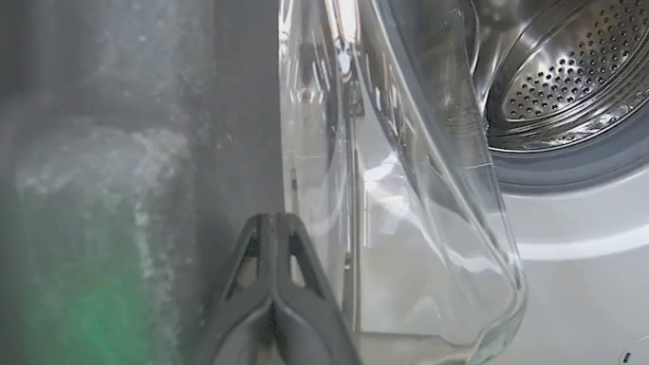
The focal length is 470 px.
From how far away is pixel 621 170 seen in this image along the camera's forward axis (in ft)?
1.677

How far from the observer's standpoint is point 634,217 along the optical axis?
0.529 metres

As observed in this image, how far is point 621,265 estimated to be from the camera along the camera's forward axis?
0.541m

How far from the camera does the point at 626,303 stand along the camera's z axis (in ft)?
1.846

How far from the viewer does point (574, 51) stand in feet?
2.642

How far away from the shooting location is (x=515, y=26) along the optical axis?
811 millimetres

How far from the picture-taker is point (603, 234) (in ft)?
1.788

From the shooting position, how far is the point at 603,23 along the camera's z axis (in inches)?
30.50

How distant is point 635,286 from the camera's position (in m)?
0.549
